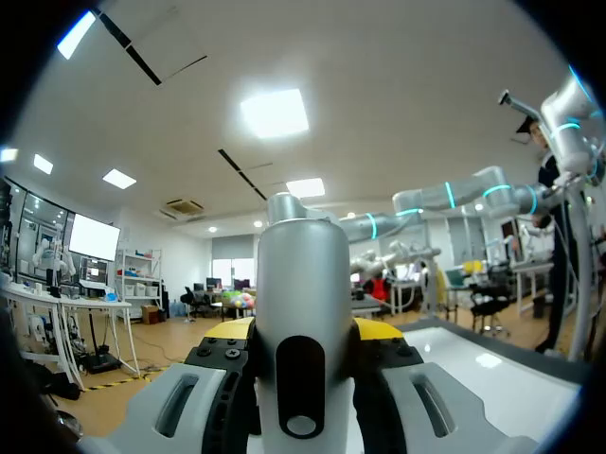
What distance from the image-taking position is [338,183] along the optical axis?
3469mm

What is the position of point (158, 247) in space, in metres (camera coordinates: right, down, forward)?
(-3.784, 0.338, 4.067)

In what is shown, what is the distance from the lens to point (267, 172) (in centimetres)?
296.8

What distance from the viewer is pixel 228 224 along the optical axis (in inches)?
192.60

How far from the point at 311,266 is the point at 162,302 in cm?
528.8

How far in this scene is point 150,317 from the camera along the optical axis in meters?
2.925

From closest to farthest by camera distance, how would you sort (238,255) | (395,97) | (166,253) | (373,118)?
(395,97)
(373,118)
(166,253)
(238,255)

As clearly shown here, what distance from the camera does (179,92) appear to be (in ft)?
4.143

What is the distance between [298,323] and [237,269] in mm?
5842

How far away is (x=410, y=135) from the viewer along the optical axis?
7.072ft

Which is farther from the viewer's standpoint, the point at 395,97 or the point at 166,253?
the point at 166,253

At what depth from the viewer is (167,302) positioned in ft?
12.619

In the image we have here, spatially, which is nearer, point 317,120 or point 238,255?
point 317,120

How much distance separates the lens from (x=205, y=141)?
205.8cm

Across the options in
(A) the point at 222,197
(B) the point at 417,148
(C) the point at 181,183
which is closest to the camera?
(B) the point at 417,148

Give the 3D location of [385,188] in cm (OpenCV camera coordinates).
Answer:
(152.0, -88.4, 363.8)

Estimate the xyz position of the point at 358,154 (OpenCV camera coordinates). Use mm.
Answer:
(720, -1131, 2638)

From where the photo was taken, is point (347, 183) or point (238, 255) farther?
point (238, 255)

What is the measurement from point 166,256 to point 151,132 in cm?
368.0

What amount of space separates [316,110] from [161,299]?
485.2 centimetres

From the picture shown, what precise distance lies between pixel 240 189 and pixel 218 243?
2962 mm

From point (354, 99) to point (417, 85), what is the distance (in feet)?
2.288

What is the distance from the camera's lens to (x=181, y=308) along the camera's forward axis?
4.347 meters
